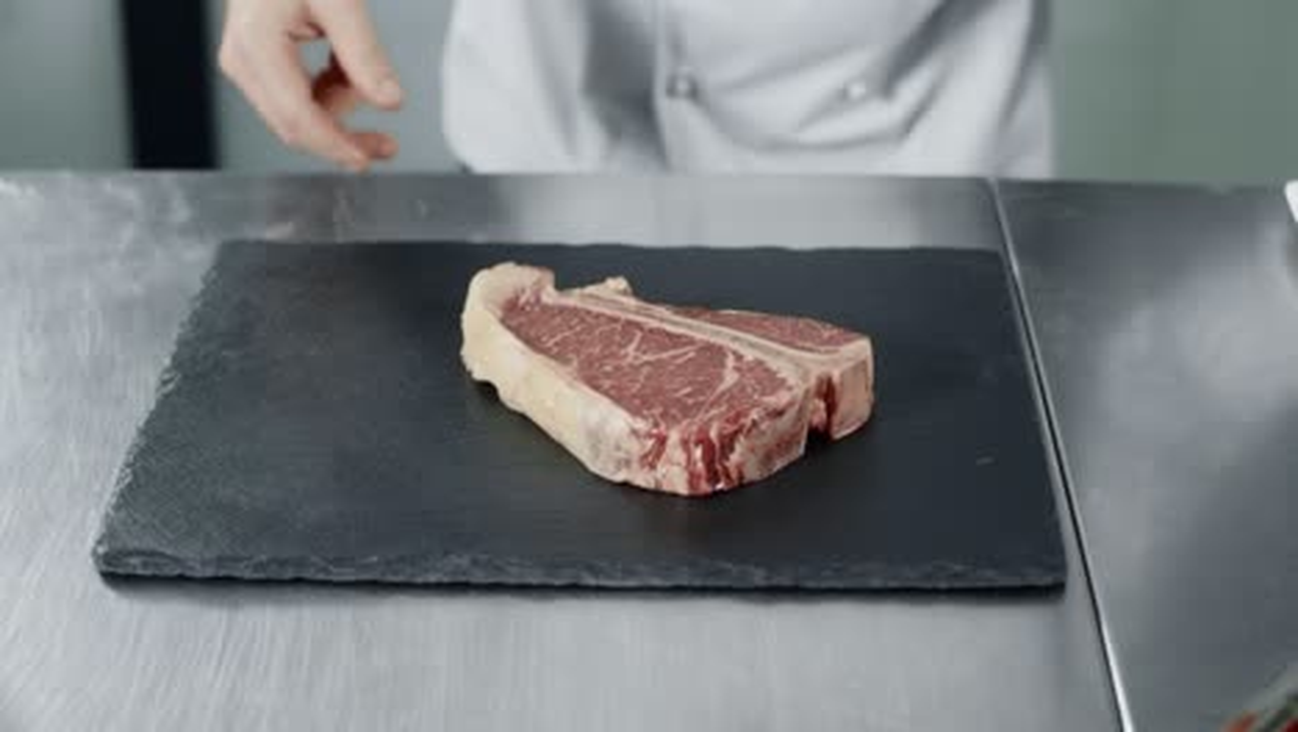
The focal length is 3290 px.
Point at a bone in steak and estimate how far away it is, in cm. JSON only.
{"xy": [664, 378], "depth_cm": 163.6}
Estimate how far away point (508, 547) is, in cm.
154.6
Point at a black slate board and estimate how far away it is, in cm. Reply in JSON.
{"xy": [495, 500], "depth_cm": 158.5}
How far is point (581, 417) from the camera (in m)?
1.598
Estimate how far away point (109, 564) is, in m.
1.549
